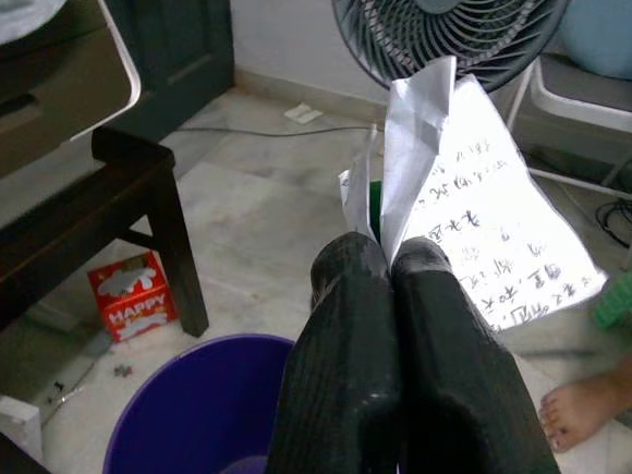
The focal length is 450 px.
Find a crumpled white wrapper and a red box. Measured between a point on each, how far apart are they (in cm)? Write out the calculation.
Crumpled white wrapper: pixel (478, 207), depth ≈ 12.0 cm
Red box: pixel (133, 294), depth ≈ 82.4 cm
Difference in the image plane ≈ 44.9 cm
Depth difference = 82.4 − 12.0 = 70.4 cm
Distance = √(difference in the image plane² + depth difference²) = √(44.9² + 70.4²) = 83.5 cm
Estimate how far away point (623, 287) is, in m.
0.92
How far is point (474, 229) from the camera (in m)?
0.12
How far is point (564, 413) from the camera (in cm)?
79.0
